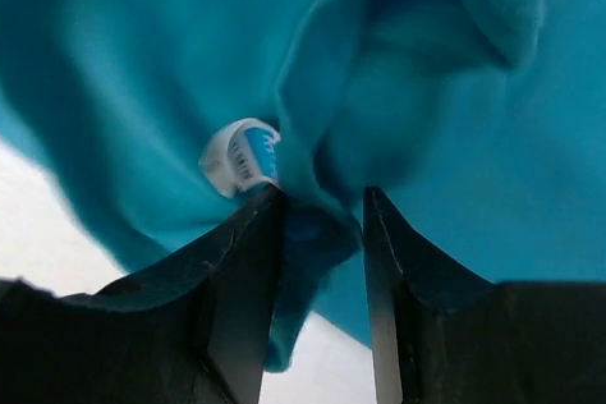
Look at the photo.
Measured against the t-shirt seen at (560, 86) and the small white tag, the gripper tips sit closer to the small white tag.
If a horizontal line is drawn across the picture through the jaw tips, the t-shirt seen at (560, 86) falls above it.
